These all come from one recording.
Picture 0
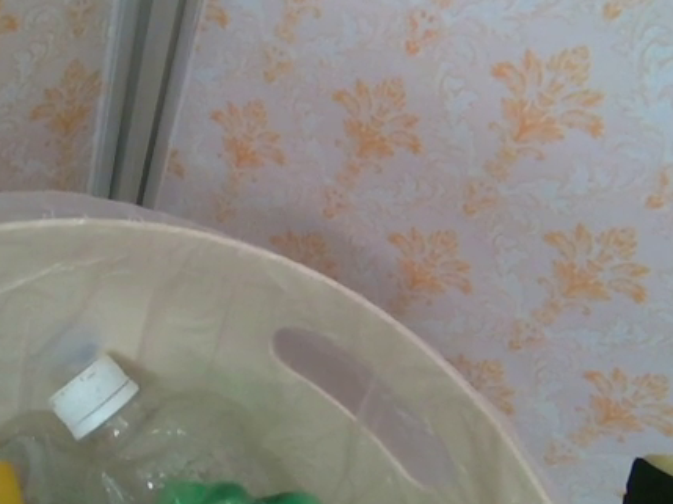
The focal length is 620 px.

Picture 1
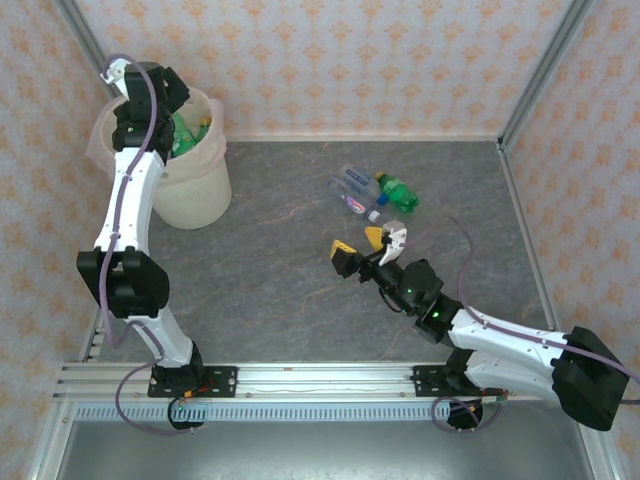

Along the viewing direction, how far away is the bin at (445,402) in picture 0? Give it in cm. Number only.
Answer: 22
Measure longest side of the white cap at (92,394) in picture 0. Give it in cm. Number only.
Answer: 3
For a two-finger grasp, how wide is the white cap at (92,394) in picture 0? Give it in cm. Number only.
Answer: 2
